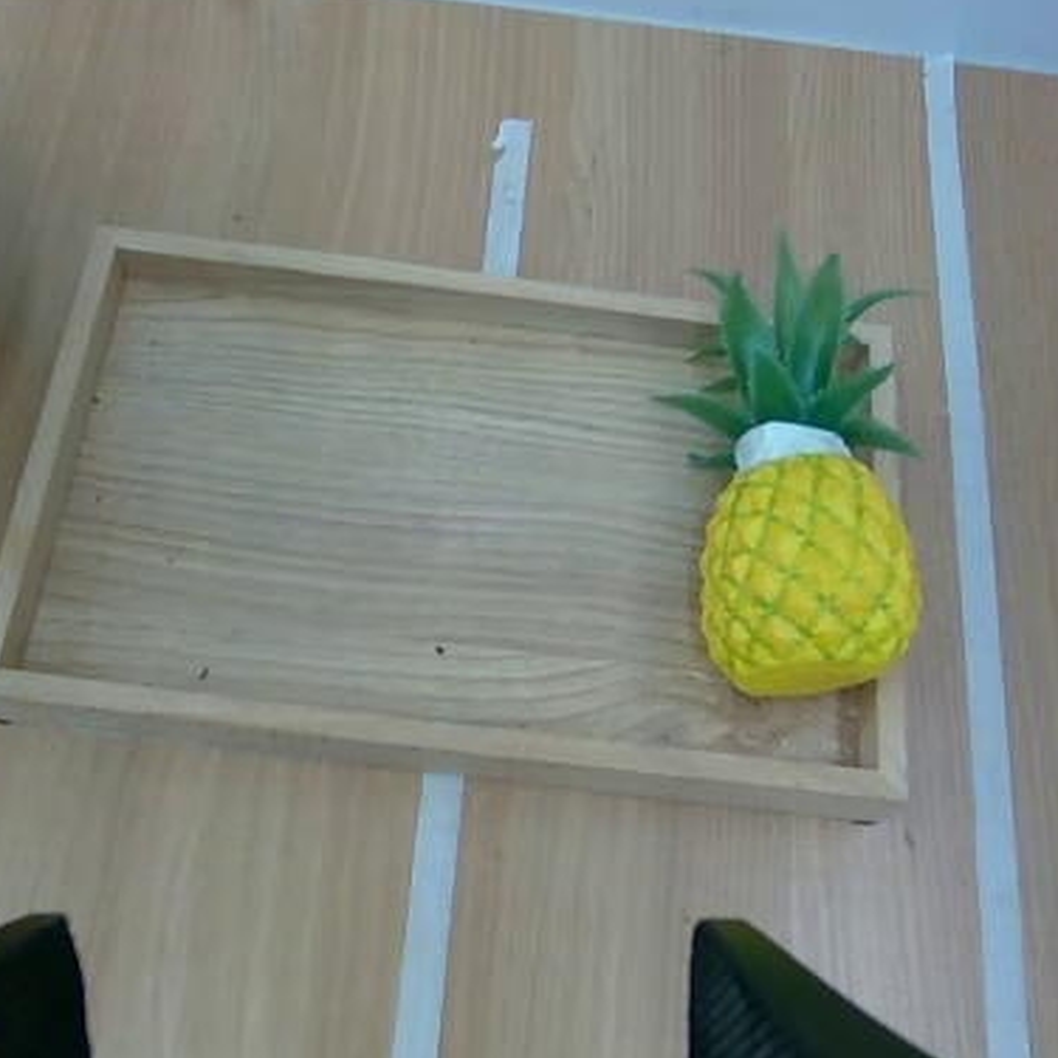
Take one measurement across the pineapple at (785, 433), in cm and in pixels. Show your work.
Actual size ~ 12.2 cm
Endpoints: (777, 275), (800, 695)
Size in the image = sqrt((800 - 777)**2 + (695 - 275)**2) = 421 px
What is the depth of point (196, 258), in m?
0.348
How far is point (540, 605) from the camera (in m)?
0.331
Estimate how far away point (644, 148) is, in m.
0.404
